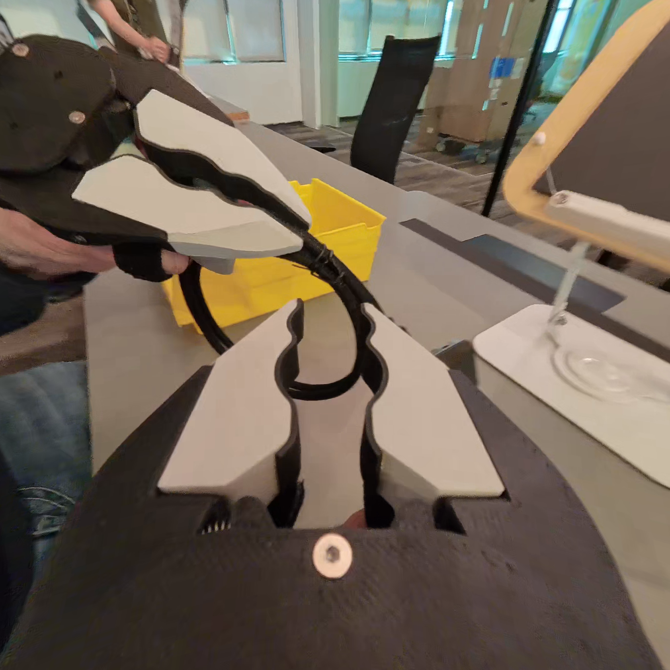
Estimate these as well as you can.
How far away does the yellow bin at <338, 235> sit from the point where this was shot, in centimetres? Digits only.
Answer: 42
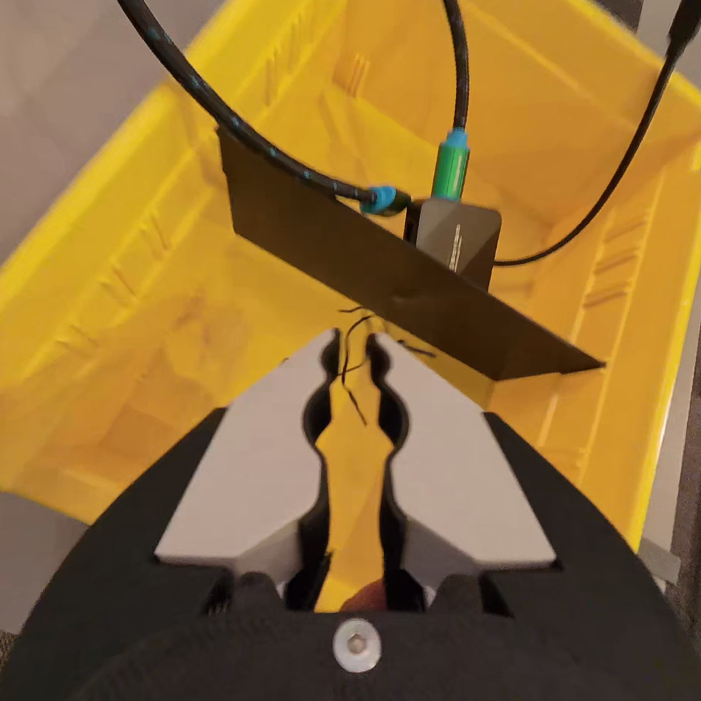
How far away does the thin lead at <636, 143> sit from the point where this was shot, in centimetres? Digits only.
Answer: 21
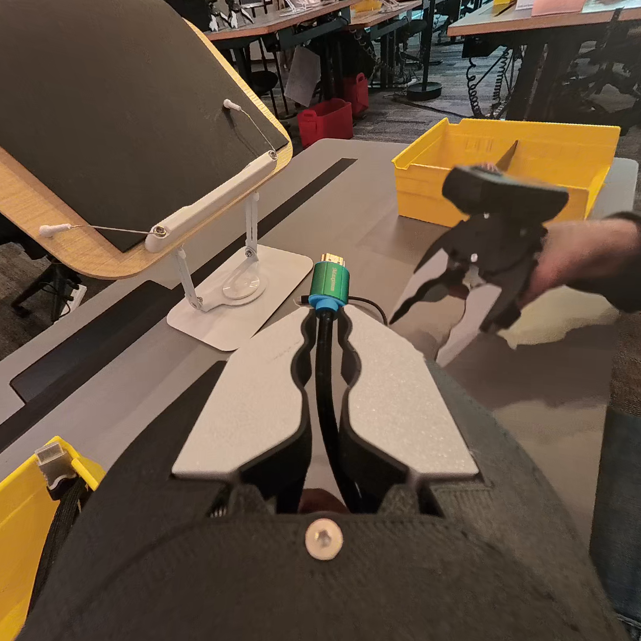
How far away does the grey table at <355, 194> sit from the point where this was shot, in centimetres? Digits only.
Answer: 68
